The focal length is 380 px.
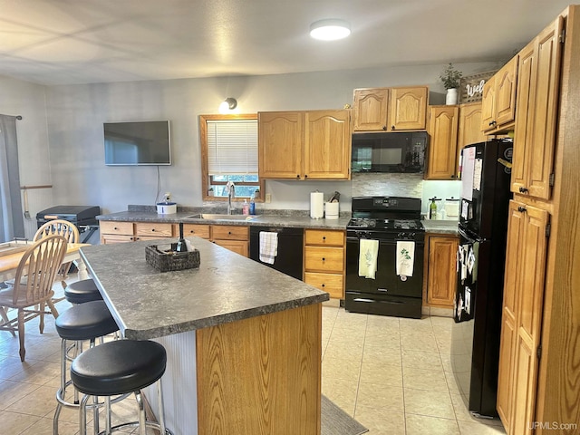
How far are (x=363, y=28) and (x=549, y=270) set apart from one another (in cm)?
232

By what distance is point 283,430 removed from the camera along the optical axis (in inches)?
63.8

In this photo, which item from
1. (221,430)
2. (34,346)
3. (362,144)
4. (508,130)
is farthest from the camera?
(362,144)

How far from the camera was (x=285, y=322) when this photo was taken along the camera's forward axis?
5.19 feet

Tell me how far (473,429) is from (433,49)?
3174 mm

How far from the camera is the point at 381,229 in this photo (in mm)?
3732

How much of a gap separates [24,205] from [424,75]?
523cm

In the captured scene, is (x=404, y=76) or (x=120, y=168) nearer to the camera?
(x=404, y=76)

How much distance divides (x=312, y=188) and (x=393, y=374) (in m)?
2.44

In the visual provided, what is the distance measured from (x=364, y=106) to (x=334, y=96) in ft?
1.88

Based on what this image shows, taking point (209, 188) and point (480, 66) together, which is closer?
point (480, 66)

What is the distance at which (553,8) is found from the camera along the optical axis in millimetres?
2680

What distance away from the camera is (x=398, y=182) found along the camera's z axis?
429 cm

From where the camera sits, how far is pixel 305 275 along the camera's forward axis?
4.07 metres

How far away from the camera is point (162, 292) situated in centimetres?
166

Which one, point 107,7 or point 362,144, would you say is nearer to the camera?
point 107,7

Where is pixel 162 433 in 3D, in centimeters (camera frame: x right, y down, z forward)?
(-56, 94, 164)

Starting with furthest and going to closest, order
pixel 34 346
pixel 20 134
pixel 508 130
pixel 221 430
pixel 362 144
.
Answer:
pixel 20 134
pixel 362 144
pixel 34 346
pixel 508 130
pixel 221 430

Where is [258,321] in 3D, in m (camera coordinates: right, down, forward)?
(-0.13, 0.42, 1.52)

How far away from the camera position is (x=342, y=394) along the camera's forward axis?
8.13ft

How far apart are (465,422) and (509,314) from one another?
737 mm

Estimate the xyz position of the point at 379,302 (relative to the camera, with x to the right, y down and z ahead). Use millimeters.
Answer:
(904, 858, 3811)

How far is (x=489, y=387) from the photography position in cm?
219
